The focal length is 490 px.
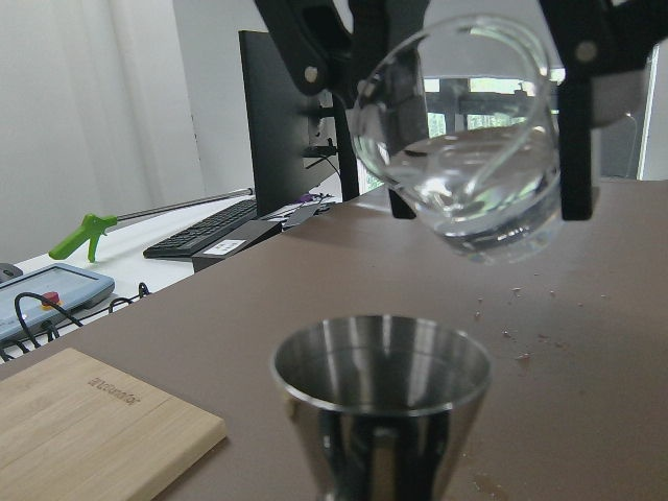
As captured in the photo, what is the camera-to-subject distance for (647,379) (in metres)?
0.421

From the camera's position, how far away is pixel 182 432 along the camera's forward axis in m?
0.381

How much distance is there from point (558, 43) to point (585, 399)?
0.376 meters

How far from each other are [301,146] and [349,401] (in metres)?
0.846

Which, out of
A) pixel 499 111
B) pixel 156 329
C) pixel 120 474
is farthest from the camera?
pixel 156 329

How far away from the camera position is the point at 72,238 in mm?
1059

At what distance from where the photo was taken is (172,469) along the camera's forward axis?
0.353 m

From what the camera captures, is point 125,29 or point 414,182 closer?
point 414,182

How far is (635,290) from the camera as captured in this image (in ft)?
1.886

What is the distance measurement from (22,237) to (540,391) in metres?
2.562

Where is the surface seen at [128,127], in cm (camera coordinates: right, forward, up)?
(-103.1, 243.1, 62.9)

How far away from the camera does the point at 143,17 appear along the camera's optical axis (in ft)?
7.150

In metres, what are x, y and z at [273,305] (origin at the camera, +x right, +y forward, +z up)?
(-0.077, 0.619, -0.066)

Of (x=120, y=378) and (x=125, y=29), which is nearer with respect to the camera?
(x=120, y=378)

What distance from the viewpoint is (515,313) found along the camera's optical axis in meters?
0.548

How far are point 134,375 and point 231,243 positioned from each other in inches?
19.90

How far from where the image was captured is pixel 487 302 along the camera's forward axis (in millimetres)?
580

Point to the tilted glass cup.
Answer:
(458, 177)

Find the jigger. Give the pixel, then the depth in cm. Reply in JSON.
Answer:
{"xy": [381, 382], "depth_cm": 24.3}
